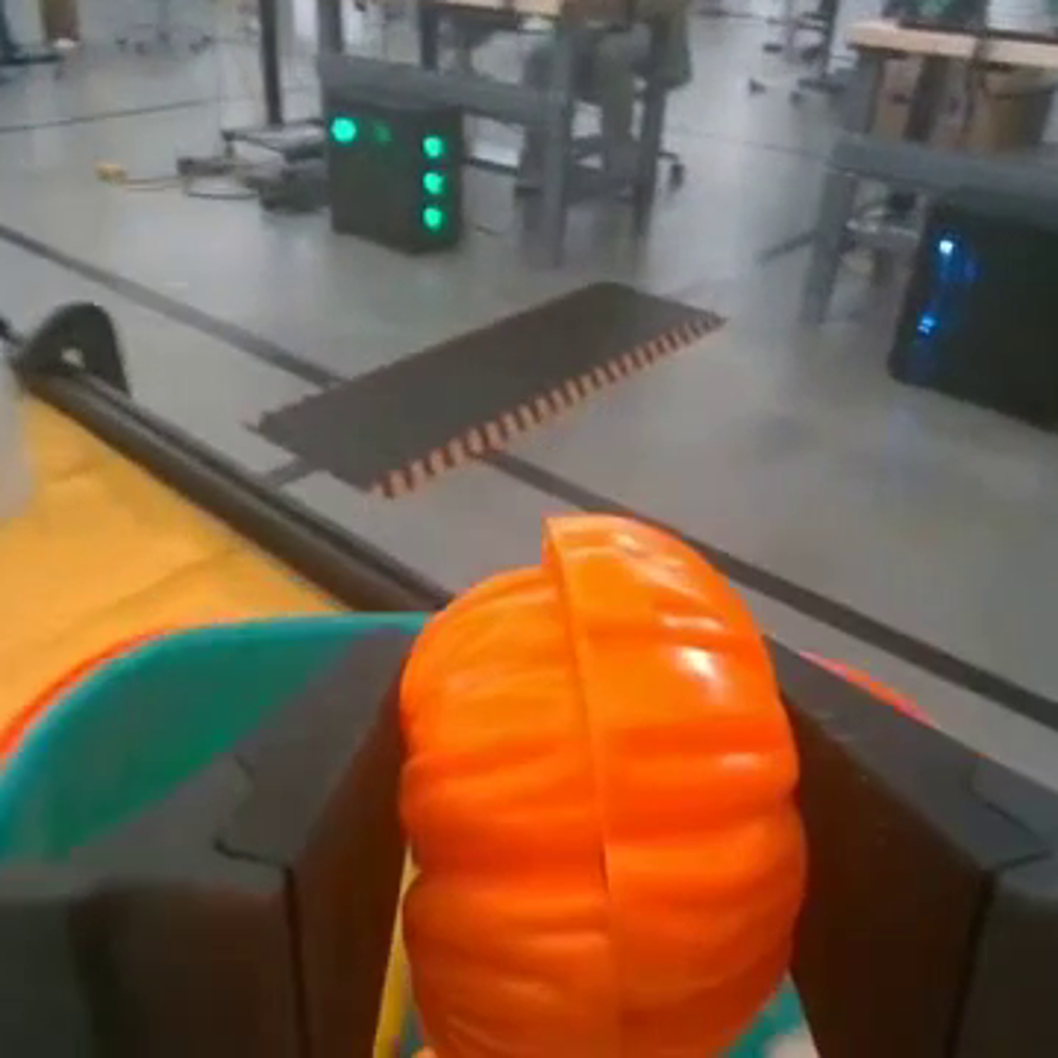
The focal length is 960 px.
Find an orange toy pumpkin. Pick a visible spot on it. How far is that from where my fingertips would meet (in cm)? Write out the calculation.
Where the fingertips would meet: at (581, 687), depth ≈ 10.9 cm
Orange toy pumpkin: at (601, 824), depth ≈ 7.5 cm
Ahead = object depth − fingertip depth = 7.5 − 10.9 = -3.4 cm
Right of the fingertips ≈ -0.2 cm
Down from the fingertips ≈ 0.5 cm
Total distance = √(ahead² + right² + down²) = √((-3.4)² + (-0.2)² + 0.5²) = 3.4 cm
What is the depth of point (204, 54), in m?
5.121
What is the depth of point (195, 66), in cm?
506.5
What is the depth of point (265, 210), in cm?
376.6
